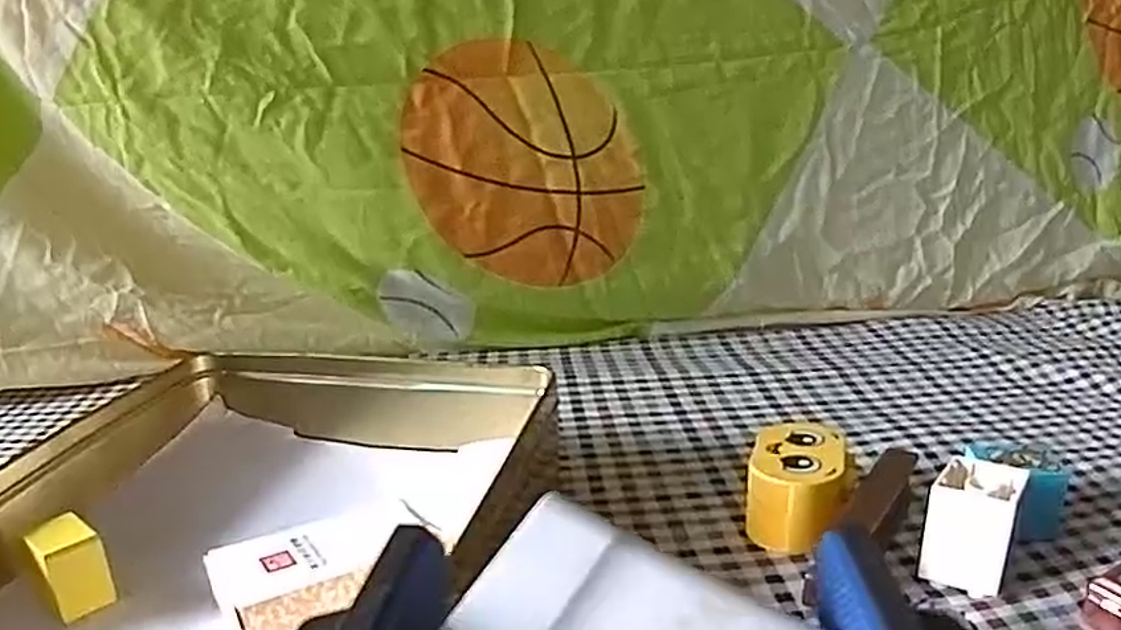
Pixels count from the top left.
A vertical line sweeps across the photo from left to right. Which does it reach last, the yellow cylinder at column 796, row 487 or the yellow cube at column 68, row 564? The yellow cylinder.
If you walked around to the far side and faced the camera, would the yellow cube at column 68, row 564 be on your right or left relative to the yellow cylinder at column 796, row 487? Right.
